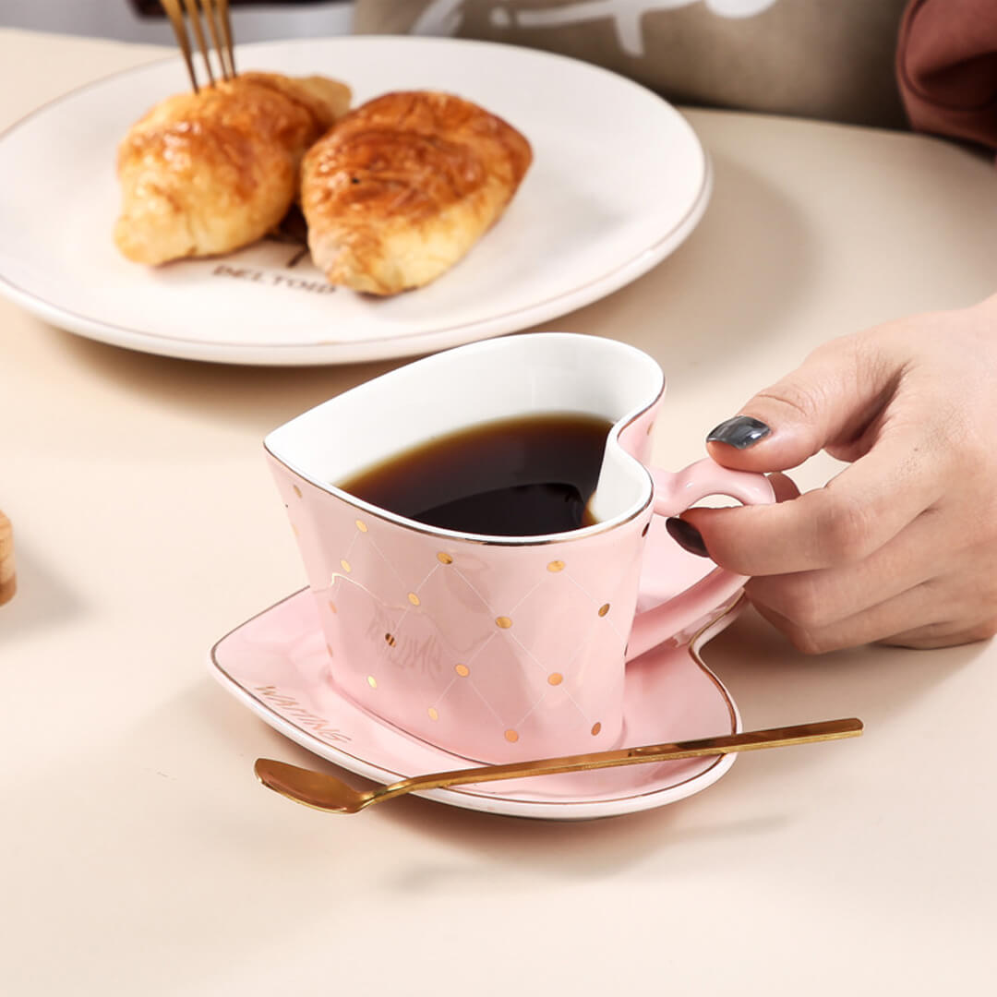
The heart-shaped saucer is how far from the camera in inches? A rough figure will do. Tell me briefly.
About 16 inches.
